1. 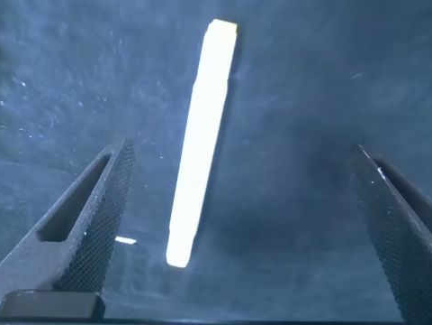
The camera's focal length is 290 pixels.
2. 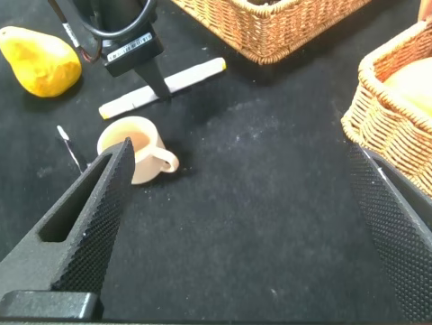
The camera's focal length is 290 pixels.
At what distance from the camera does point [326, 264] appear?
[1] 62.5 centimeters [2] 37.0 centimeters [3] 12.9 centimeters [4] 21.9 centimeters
4
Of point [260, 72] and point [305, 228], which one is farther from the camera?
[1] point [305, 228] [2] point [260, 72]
2
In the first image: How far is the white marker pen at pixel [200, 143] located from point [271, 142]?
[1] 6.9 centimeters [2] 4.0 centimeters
2
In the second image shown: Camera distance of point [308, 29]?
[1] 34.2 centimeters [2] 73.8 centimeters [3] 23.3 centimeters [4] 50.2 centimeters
1
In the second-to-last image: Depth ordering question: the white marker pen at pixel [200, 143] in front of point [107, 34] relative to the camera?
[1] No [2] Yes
1
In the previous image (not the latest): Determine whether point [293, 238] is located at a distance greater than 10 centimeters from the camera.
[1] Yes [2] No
1
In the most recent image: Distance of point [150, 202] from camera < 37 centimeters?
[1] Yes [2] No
1
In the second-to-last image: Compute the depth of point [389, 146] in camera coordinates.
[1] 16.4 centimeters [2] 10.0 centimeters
1
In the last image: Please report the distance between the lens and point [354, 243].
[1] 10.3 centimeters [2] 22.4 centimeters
2
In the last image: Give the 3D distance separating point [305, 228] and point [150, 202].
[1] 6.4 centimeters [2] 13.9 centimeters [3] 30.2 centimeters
2
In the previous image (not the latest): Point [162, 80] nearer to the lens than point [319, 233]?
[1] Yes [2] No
1
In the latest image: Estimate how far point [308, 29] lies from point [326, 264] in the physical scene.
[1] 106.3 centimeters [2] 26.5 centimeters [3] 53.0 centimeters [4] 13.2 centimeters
2
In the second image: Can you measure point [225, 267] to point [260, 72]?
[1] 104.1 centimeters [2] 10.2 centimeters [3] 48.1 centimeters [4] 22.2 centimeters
4
